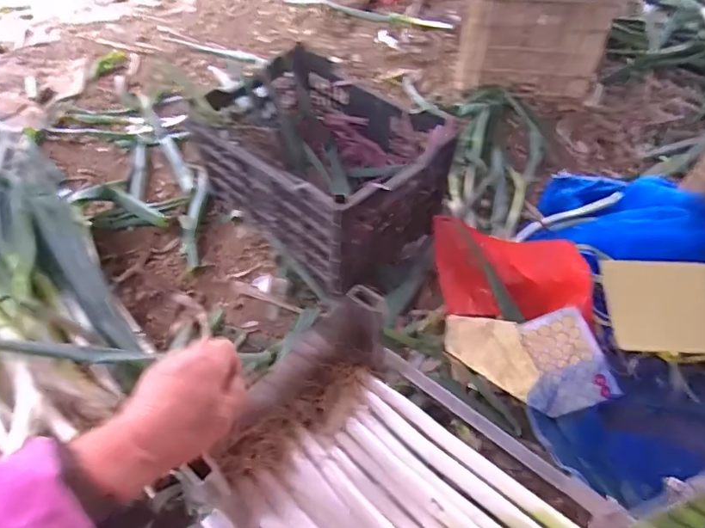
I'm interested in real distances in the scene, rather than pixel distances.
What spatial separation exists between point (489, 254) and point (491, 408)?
301 millimetres

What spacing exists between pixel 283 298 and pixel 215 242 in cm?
24.2

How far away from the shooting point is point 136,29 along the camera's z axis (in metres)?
1.718

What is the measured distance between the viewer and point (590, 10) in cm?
120.2

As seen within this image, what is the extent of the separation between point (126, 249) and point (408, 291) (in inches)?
25.44

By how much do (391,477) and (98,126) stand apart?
4.007ft

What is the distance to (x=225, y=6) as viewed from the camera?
1853 millimetres

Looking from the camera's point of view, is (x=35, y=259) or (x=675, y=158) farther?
(x=675, y=158)

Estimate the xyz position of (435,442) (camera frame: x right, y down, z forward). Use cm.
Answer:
(10.5, 22.8, 63.4)

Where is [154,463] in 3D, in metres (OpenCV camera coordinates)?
(-0.135, 0.137, 0.323)

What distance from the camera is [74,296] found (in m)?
0.820

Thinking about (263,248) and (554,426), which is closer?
(554,426)

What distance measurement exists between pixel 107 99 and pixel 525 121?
1.208 m

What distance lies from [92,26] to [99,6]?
0.144m

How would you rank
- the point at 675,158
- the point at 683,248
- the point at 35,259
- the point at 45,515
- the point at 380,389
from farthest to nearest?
1. the point at 675,158
2. the point at 683,248
3. the point at 35,259
4. the point at 380,389
5. the point at 45,515

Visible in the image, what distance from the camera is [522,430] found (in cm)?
83.4

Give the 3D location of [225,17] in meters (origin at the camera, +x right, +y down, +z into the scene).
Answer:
(-0.483, -0.933, 1.810)

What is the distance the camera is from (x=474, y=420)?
0.665 m

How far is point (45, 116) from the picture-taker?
4.339 feet

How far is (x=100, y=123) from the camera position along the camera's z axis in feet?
4.399

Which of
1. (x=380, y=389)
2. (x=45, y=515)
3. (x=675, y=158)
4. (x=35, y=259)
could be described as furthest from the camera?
(x=675, y=158)

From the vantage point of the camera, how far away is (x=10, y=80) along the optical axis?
1.430 metres

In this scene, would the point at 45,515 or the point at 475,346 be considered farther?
the point at 475,346
